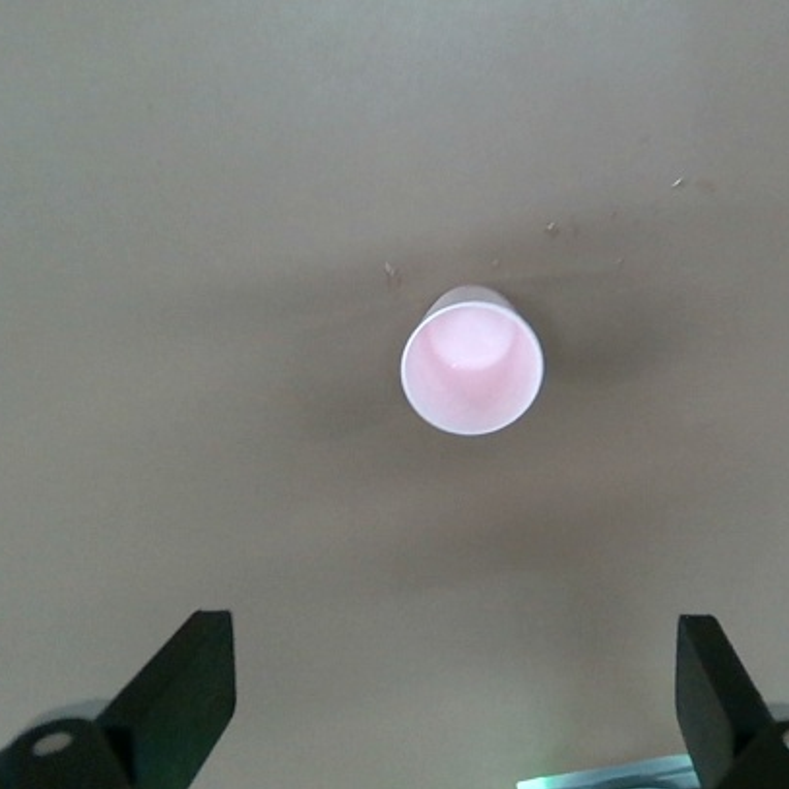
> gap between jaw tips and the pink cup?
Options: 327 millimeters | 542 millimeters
327 millimeters
